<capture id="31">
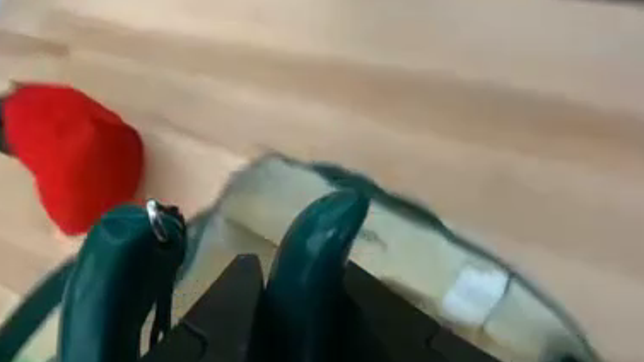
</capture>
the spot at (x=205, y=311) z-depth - 8 cm
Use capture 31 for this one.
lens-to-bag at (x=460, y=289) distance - 14 cm
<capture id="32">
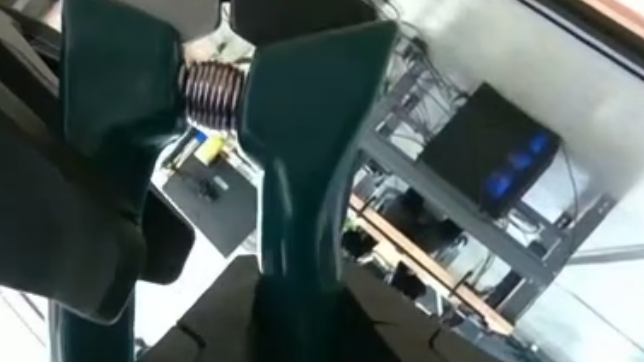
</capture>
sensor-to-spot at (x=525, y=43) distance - 230 cm
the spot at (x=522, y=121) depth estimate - 279 cm
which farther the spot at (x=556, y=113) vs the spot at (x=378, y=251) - The spot at (x=378, y=251)
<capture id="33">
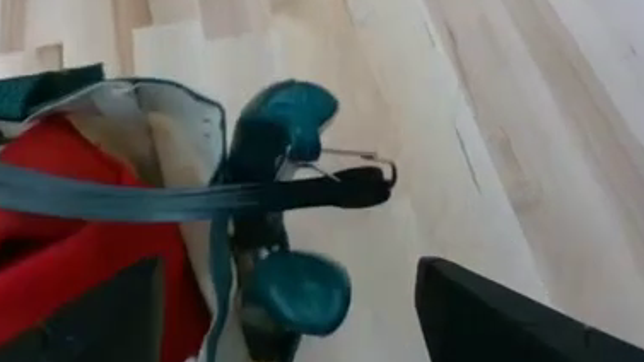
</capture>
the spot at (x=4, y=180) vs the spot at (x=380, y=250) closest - The spot at (x=4, y=180)
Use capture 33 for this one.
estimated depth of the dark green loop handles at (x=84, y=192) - 11 cm
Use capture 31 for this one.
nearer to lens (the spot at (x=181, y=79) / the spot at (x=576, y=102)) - The spot at (x=576, y=102)
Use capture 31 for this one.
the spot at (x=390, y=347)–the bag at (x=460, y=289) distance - 7 cm
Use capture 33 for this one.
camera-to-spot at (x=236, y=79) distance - 31 cm
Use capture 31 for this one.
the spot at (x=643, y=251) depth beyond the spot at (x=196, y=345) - 20 cm
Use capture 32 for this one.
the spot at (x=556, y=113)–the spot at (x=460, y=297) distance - 98 cm
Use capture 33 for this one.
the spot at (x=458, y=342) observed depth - 9 cm
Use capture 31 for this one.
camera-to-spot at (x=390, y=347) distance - 7 cm
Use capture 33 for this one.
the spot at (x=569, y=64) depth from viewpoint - 32 cm
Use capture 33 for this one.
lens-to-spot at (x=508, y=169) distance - 29 cm
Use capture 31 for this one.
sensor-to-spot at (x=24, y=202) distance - 36 cm
